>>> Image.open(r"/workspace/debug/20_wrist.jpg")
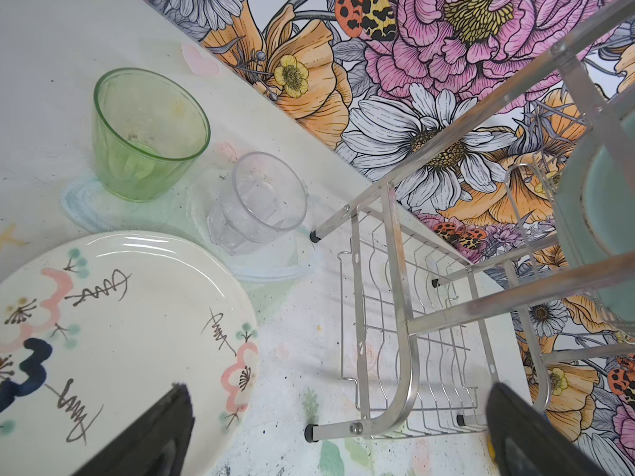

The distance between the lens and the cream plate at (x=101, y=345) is 9.7 in.
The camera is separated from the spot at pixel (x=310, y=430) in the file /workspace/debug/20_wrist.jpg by 12.6 in.
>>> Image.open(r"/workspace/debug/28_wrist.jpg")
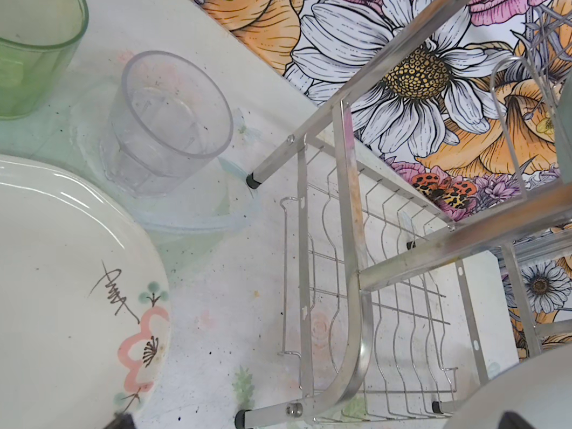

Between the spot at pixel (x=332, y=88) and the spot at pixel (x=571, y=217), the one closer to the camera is the spot at pixel (x=571, y=217).
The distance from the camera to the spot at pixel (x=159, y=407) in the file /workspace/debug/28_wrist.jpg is 10.8 in.
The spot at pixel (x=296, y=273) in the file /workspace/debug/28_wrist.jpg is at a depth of 16.1 in.
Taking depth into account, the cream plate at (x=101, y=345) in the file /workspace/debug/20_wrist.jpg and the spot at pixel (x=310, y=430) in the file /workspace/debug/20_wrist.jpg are 8.2 in apart.
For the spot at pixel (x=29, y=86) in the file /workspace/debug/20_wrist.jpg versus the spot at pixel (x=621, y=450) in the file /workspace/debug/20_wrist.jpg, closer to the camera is the spot at pixel (x=29, y=86) in the file /workspace/debug/20_wrist.jpg.
